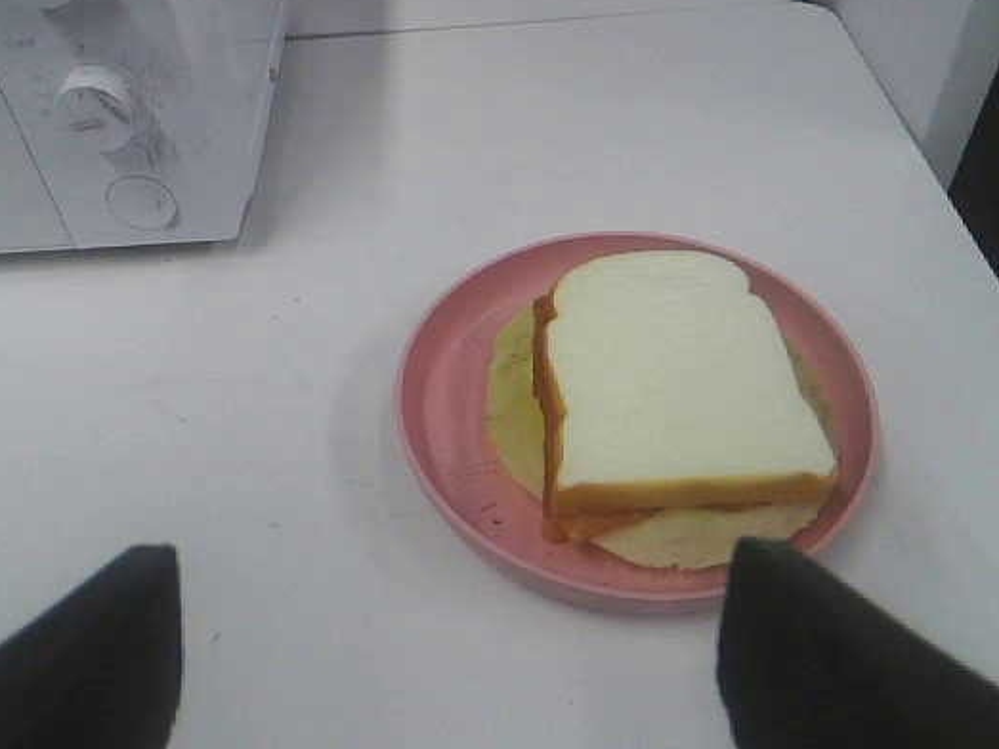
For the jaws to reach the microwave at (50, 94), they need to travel 18.5 centimeters left, 2.7 centimeters up and 38.1 centimeters forward.
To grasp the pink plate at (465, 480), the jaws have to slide right.
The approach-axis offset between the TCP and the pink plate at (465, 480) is 27.6 centimeters.
